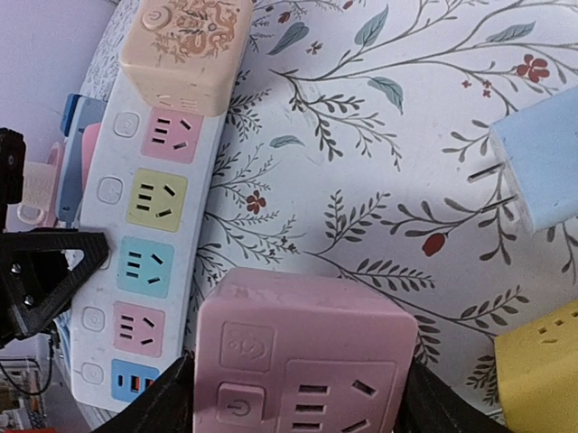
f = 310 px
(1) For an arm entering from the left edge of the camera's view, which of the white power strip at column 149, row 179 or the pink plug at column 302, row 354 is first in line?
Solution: the white power strip
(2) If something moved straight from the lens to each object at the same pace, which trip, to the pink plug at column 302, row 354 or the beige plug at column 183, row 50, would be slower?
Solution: the beige plug
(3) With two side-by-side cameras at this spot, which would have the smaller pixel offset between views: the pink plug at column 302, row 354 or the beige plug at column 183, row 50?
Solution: the beige plug
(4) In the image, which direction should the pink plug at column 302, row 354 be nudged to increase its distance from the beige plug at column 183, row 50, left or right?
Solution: right
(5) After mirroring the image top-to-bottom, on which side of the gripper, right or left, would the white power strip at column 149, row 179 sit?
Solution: left
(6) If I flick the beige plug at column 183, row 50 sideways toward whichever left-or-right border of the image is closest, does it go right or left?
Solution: left
